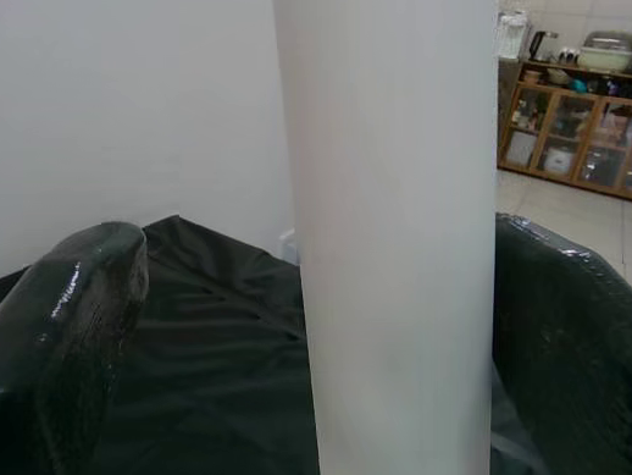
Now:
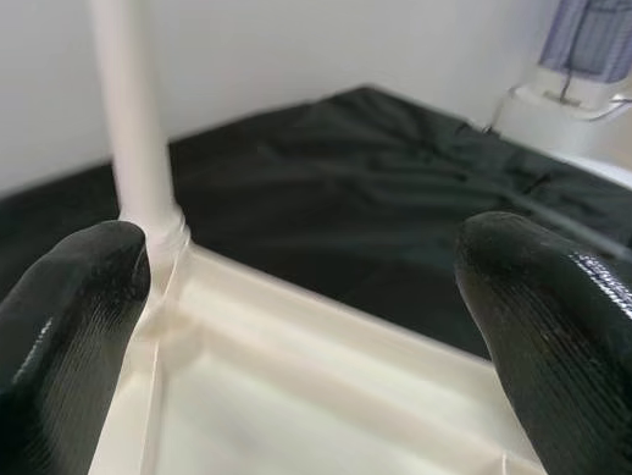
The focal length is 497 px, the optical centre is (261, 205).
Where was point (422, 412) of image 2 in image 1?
out of view
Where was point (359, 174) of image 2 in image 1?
[149, 324]
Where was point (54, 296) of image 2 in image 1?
on the gripper
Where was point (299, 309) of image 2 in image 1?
out of view
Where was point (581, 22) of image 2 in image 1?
hidden
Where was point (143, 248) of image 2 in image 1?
on the gripper
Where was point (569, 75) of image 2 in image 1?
hidden
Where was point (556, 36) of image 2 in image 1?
hidden
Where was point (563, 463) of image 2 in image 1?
on the gripper
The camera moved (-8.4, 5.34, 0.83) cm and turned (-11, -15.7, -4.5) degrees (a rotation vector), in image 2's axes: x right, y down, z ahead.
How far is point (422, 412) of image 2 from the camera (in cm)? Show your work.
Same point in image 1: out of view, so can't triangulate
Depth by eye ≈ 27.9 cm
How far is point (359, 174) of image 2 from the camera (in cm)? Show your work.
Same point in image 1: (149, 324)
Lens distortion: small
Without the rotation = (149, 324) rotated by (11, 15.7, 4.5) degrees = (284, 221)
Parallax in x = 284 - 359 = -75 px
Pixels from centre = 284 - 261 = 23 px
Depth = (focal length · move right - pixels from centre · move ahead) / parallax = (497 · (-8.4) - 23 · 0.83) / (-75) = (-4174.8 - 19.09) / (-75) = -4193.89 / (-75) = 55.9 cm
